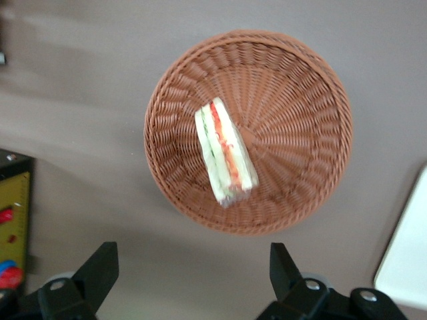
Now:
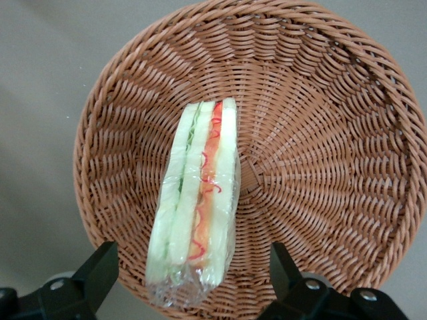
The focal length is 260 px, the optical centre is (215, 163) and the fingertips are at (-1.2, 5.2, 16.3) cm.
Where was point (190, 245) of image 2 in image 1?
[230, 176]
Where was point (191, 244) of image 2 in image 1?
[230, 175]
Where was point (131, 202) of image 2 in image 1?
[190, 183]
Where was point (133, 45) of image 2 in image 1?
[154, 96]
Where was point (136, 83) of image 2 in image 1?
[163, 115]
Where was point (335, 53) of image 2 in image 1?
[287, 56]
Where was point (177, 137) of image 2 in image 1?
[199, 132]
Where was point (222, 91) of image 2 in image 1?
[210, 95]
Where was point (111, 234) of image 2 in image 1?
[188, 203]
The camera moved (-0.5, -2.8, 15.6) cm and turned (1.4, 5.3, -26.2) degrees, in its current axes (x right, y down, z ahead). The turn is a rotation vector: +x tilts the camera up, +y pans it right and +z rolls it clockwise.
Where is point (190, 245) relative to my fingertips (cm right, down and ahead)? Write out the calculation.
In image 1: (230, 176)
Lens distortion: small
With the camera's turn undone = (230, 176) rotated by (-1.4, -5.3, 26.2) degrees = (198, 182)
Parallax in y = 182 - 245 = -63 px
Pixels from centre = 182 - 163 = 19 px
Depth = (focal length × move down - pixels from centre × move ahead) / parallax = (260 × (-2.8) - 19 × 15.6) / (-63) = (-728 - 296.4) / (-63) = -1024.4 / (-63) = 16.3 cm
Right of the camera = (x - centre x) × depth / focal length = (190 - 215) × 16.3 / 260 = -1.6 cm
Down from the camera = (y - centre y) × depth / focal length = (245 - 163) × 16.3 / 260 = 5.1 cm
From the fingertips = (right, down, depth) - fingertips = (-1.6, 5.1, 16.3) - (-1.2, 5.2, 16.3) = (-0.4, -0.1, 0.0) cm
Between the fingers? yes
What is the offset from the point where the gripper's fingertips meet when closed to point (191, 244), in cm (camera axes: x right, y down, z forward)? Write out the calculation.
In image 1: (230, 175)
Lens distortion: small
With the camera's turn undone = (230, 175) rotated by (-1.4, -5.3, 26.2) degrees = (198, 181)
Parallax in y = 181 - 244 = -63 px
Pixels from centre = 181 - 163 = 18 px
Depth = (focal length × move down - pixels from centre × move ahead) / parallax = (260 × (-2.8) - 18 × 15.6) / (-63) = (-728 - 280.8) / (-63) = -1008.8 / (-63) = 16.0 cm
Right of the camera = (x - centre x) × depth / focal length = (191 - 215) × 16.0 / 260 = -1.5 cm
Down from the camera = (y - centre y) × depth / focal length = (244 - 163) × 16.0 / 260 = 5.0 cm
From the fingertips = (right, down, depth) - fingertips = (-1.5, 5.0, 16.0) - (-1.2, 5.2, 16.3) = (-0.3, -0.2, -0.3) cm
Between the fingers? yes
